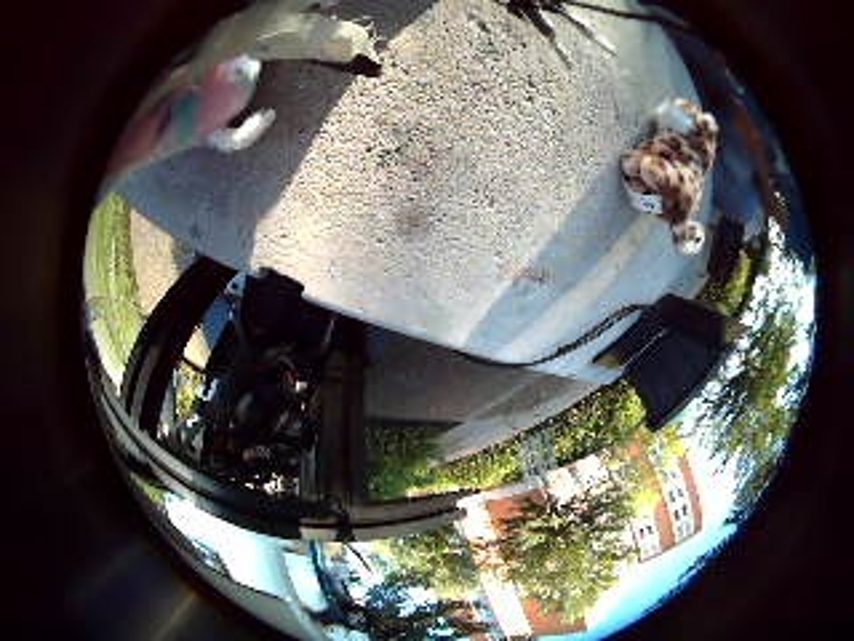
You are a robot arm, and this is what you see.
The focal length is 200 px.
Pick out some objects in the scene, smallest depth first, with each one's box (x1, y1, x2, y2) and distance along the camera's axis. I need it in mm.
1. green tree: [368, 419, 446, 499]; 1542 mm
2. green tree: [550, 382, 646, 465]; 2747 mm
3. green tree: [427, 438, 523, 491]; 3669 mm

